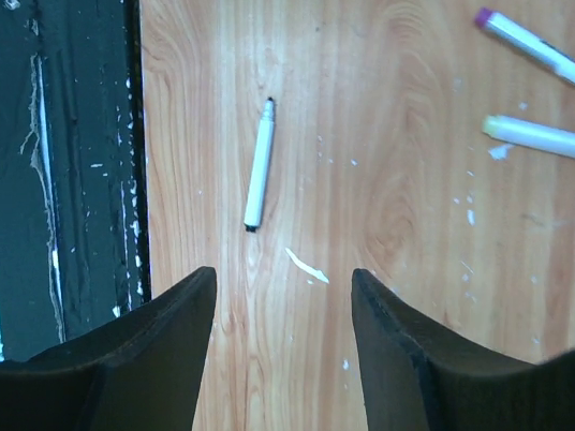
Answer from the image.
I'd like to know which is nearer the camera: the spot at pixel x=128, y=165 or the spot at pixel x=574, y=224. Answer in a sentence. I'd say the spot at pixel x=574, y=224.
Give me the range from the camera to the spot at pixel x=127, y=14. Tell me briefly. 10.9 inches, roughly.
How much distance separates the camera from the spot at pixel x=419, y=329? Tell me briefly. 3.5 inches or so.
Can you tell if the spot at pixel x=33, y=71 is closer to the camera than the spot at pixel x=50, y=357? no
